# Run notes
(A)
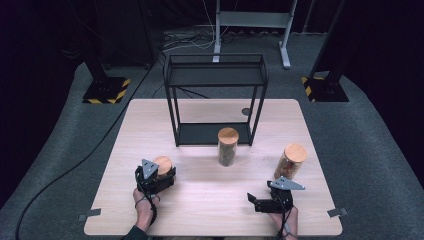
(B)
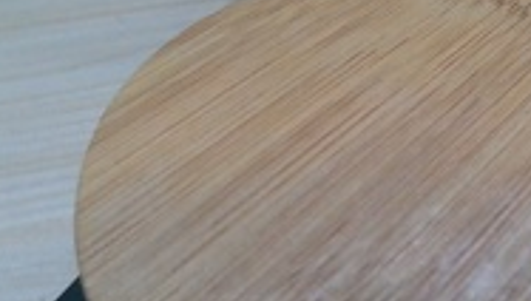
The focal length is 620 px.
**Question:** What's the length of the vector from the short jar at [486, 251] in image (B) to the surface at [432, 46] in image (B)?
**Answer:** Estimated: 2.9 cm.

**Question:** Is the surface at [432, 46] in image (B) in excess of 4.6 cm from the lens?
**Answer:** yes

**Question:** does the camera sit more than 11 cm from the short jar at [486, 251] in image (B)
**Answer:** no

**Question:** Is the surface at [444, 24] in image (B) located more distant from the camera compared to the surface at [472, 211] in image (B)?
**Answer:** yes

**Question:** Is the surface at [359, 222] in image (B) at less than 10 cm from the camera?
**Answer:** yes

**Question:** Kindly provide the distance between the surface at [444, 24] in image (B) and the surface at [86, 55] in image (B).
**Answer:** Somewhere around 19.9 cm.

